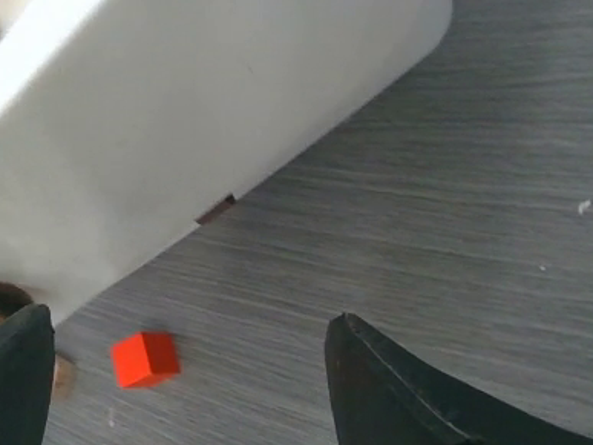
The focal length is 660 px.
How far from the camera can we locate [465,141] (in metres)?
0.31

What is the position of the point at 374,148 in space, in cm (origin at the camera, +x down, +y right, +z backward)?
(-3.5, 3.6, -32.7)

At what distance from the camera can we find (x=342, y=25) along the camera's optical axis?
14.1cm

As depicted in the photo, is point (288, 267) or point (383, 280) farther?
point (288, 267)

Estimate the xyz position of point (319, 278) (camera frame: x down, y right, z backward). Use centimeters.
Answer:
(2.7, 1.0, -32.8)

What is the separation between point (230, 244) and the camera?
0.36 meters

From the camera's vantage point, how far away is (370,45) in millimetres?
151

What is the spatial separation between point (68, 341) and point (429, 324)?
0.23 m

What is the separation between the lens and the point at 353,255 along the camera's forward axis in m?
0.32

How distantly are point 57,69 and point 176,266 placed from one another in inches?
10.51

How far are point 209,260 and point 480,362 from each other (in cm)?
15.1

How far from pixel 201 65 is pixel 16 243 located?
2.49 inches

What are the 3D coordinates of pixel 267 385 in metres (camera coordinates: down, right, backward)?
(0.082, -0.015, -0.331)

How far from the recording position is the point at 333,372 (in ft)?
0.46

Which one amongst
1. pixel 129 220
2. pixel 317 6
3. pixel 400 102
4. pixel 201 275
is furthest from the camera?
pixel 201 275

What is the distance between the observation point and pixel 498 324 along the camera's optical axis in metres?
0.28

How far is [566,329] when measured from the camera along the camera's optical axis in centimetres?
27.2

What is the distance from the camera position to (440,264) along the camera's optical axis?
0.987 feet

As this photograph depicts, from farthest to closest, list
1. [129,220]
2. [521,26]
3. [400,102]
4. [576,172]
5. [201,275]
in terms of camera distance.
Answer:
[201,275] > [400,102] > [521,26] > [576,172] > [129,220]

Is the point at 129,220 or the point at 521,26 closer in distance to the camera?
the point at 129,220

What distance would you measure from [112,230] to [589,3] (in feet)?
0.75

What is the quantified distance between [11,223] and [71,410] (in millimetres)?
289

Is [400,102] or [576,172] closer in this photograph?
[576,172]
